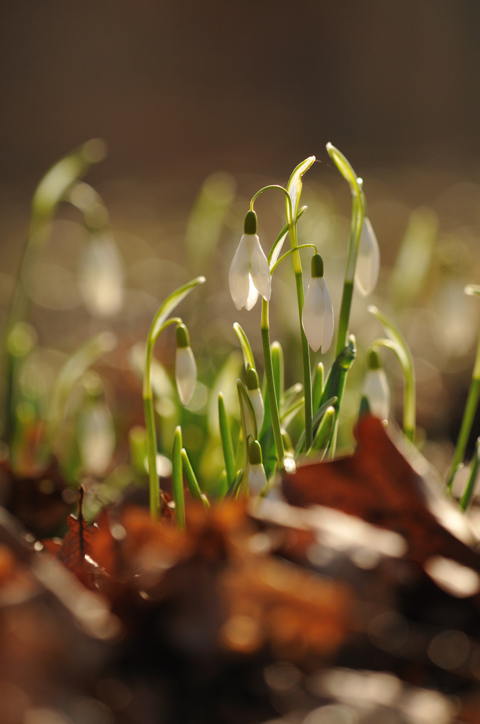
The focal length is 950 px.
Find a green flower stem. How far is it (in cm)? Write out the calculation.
Location: (300, 283)
Edges: (296, 169), (308, 446)
Size in the image = sqrt((308 - 296)^2 + (446 - 169)^2) = 277 px
True size: about 7.4 cm
Depth = focal length * true size / size in the image = 950 * 7.4 / 277 = 25.4 cm
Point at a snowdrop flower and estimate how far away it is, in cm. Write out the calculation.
Location: (250, 269)
Edges: (248, 309), (252, 210)
Size in the image = sqrt((252 - 248)^2 + (309 - 210)^2) = 99 px
True size: about 2.6 cm
Depth = focal length * true size / size in the image = 950 * 2.6 / 99 = 24.9 cm
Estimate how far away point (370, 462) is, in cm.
20.8
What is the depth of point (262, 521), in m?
0.202
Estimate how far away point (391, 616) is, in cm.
19.3
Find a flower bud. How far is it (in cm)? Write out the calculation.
Location: (317, 309)
Edges: (316, 254), (323, 352)
Size in the image = sqrt((323 - 316)^2 + (352 - 254)^2) = 98 px
True size: about 2.6 cm
Depth = focal length * true size / size in the image = 950 * 2.6 / 98 = 25.2 cm
